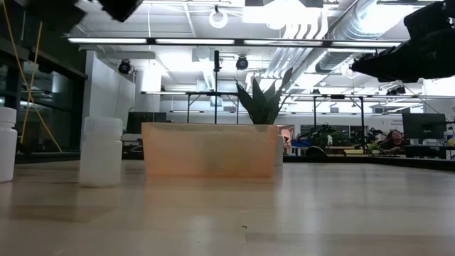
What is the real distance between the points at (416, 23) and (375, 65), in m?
0.089
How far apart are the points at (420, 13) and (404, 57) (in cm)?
6.7
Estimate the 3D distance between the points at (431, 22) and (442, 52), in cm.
9.0
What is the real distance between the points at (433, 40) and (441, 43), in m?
0.071
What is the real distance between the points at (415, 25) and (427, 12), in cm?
2.8
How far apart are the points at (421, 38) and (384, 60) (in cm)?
7.0
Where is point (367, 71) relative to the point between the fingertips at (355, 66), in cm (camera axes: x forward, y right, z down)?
-1.4, 1.4, 1.2
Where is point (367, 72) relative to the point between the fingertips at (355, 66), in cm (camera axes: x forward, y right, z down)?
0.3, 2.3, 1.0
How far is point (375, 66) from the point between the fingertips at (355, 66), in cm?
3.0
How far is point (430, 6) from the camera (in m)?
0.351
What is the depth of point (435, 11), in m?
0.338
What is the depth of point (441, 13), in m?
0.334
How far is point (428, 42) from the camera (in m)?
0.355
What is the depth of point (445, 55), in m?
0.299
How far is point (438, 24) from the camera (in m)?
0.342
